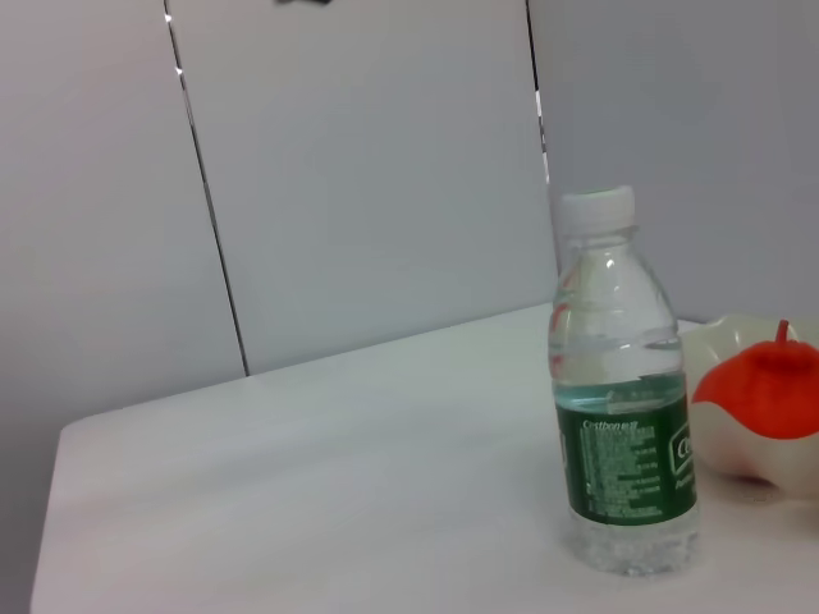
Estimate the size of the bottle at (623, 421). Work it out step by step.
Actual size ≈ 17.5 cm
Endpoints: (595, 194), (642, 575)
Size in pixels = √((642 - 595)² + (575 - 194)²) = 384 px
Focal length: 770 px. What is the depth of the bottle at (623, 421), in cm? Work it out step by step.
Distance = focal length · actual size / size in pixels = 770 · 17.5 / 384 = 35.1 cm
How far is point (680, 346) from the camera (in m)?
0.347
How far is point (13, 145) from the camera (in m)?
0.742
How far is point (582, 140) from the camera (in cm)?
87.1
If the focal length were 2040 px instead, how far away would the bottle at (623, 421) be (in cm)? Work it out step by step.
Distance = focal length · actual size / size in pixels = 2040 · 17.5 / 384 = 93.0 cm
